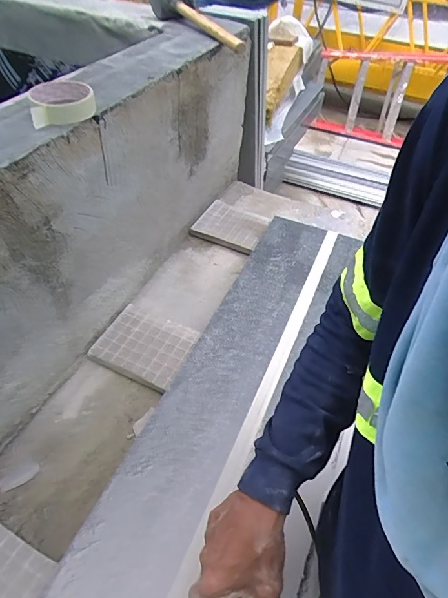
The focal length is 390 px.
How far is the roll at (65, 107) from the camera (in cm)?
51.2
